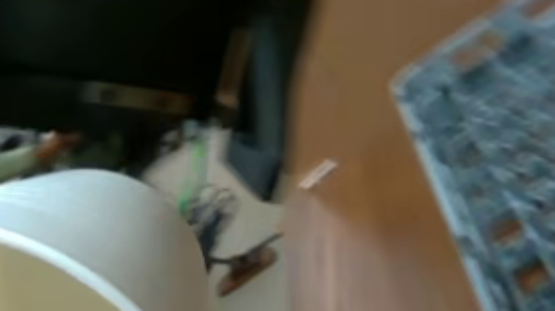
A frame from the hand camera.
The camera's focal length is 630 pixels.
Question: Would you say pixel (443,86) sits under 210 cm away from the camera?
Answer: yes

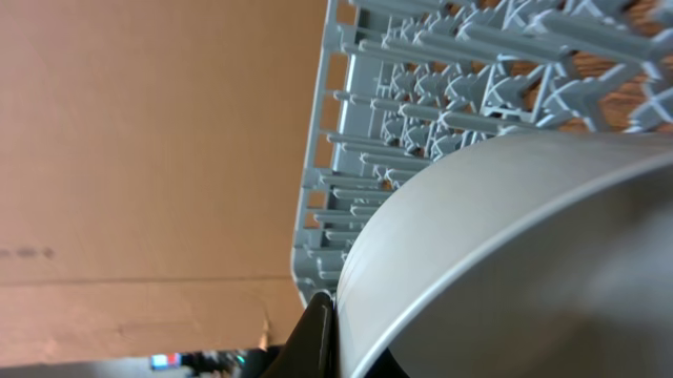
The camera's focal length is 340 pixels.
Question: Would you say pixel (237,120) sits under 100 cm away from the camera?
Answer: yes

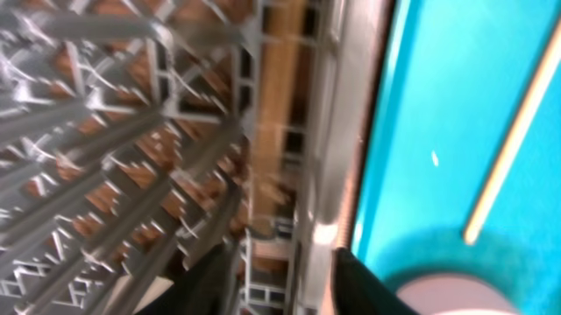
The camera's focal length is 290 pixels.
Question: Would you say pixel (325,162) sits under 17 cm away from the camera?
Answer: yes

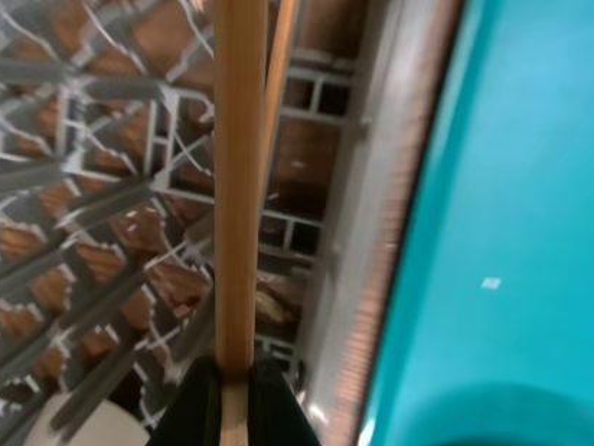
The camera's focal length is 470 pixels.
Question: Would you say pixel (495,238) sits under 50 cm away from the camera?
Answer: yes

